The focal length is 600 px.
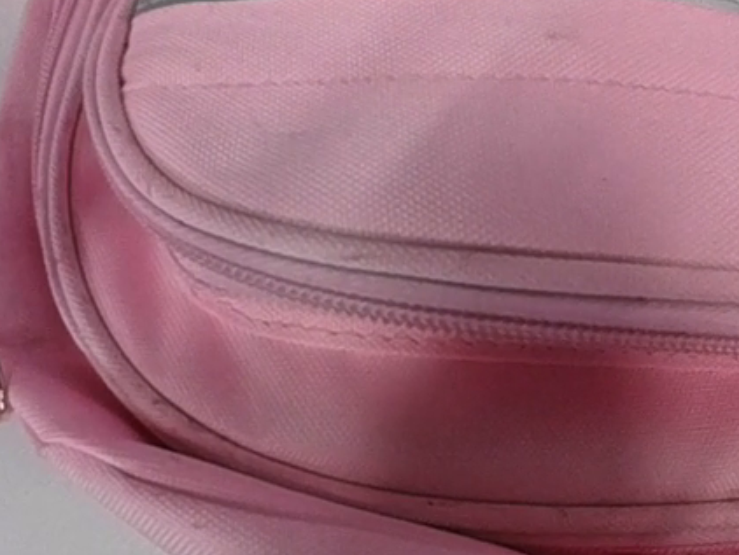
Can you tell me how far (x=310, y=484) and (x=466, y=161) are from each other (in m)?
0.053

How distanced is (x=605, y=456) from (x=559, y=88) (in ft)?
0.179

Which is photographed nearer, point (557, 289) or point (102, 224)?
point (557, 289)

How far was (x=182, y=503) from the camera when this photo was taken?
77 mm

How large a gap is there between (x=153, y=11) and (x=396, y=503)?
3.86 inches

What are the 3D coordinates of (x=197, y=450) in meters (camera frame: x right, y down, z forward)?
(-0.028, 0.027, 0.091)

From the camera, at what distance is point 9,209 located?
0.111 m

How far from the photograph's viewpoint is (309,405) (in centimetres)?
8.8

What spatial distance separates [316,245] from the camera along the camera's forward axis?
0.085m

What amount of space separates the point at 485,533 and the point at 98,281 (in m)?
0.078

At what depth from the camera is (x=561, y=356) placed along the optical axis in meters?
0.081

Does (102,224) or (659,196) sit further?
(102,224)

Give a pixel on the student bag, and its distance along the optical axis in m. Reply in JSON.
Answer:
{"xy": [557, 265], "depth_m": 0.080}

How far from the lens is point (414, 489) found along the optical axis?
3.33 inches

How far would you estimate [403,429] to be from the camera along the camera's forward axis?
86 millimetres

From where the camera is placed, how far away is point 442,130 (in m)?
0.086

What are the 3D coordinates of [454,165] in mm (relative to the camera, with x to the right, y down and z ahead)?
(12, -16, 85)
